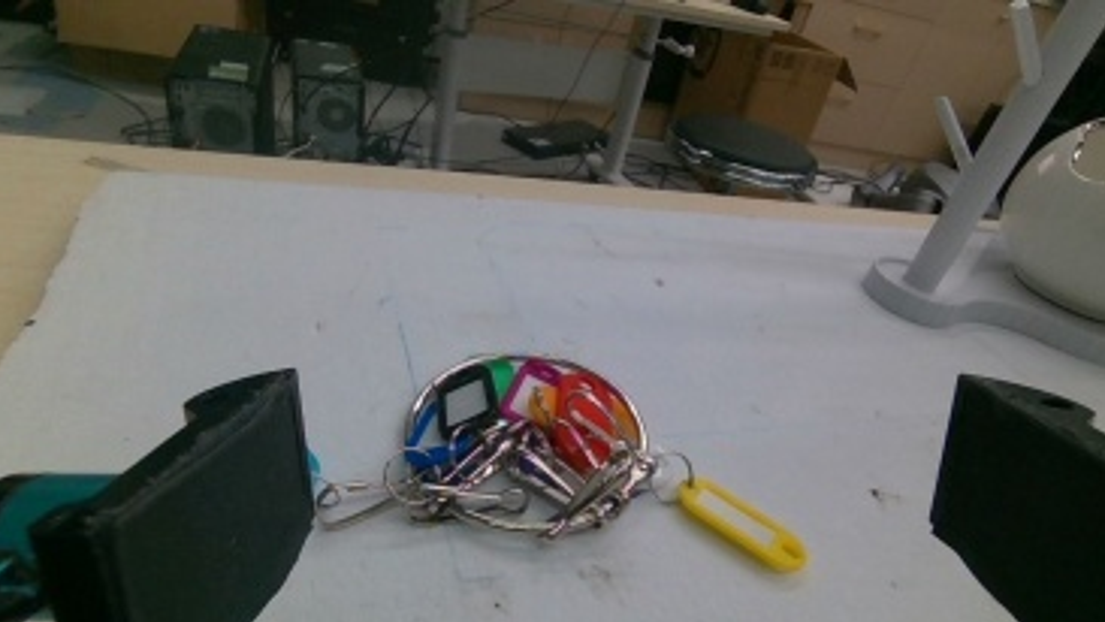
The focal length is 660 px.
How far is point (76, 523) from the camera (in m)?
0.052
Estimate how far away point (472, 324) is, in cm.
29.0
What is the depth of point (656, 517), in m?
0.223
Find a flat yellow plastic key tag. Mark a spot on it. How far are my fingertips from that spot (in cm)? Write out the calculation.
Where the fingertips would meet: at (611, 405), depth ≈ 11.4 cm
Flat yellow plastic key tag: at (741, 526), depth ≈ 22.7 cm
Forward = object depth - fingertip depth = 22.7 - 11.4 = 11.3 cm
Right of the fingertips ≈ 5.4 cm
Down from the fingertips ≈ 4.9 cm
Total distance = √(forward² + right² + down²) = √(11.3² + 5.4² + 4.9²) = 13.4 cm
